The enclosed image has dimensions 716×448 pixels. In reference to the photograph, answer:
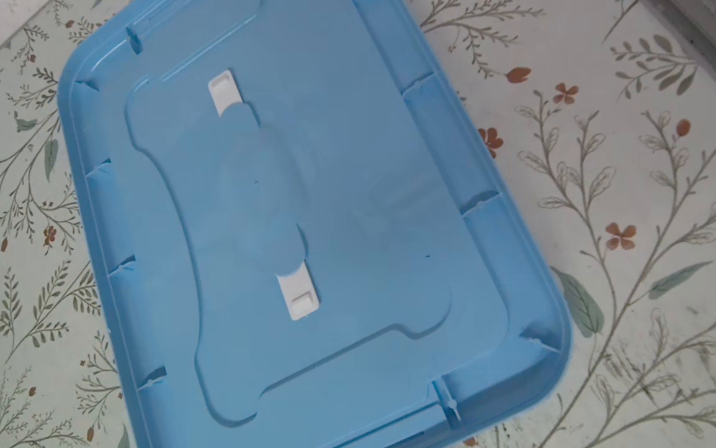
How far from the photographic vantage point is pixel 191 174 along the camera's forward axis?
27.9 centimetres

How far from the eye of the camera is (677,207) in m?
0.204

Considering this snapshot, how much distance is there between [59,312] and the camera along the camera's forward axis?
0.290 meters

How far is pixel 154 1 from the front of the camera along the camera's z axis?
1.025 feet

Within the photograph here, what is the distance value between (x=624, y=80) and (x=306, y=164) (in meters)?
0.175

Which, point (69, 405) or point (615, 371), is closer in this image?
point (615, 371)

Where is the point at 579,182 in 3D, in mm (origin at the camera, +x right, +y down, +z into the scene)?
(112, -19, 217)

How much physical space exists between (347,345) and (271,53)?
184 millimetres

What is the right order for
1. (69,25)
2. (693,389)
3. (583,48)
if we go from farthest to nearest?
(69,25)
(583,48)
(693,389)

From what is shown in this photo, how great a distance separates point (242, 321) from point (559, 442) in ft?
0.583

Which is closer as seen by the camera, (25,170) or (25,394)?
(25,394)

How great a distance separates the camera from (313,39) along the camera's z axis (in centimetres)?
27.4

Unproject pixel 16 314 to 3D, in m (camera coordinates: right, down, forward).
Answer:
(-0.258, 0.065, 0.301)

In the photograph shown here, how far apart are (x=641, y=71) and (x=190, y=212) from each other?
0.877ft

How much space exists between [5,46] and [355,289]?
0.388 m

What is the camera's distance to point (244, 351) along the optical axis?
0.241 m

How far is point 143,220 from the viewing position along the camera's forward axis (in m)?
0.281

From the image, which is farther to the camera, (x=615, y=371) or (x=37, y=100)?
(x=37, y=100)

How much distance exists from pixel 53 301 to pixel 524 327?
31.8 centimetres

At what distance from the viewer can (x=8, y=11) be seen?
38.9cm

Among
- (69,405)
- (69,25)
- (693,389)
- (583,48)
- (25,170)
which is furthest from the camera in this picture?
(69,25)

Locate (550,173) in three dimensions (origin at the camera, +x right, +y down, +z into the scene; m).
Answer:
(0.099, -0.023, 0.222)

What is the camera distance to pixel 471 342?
0.208 metres
